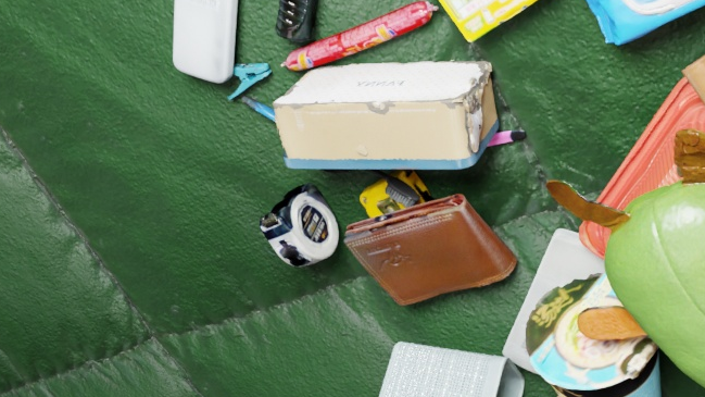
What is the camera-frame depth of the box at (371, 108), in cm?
79.9
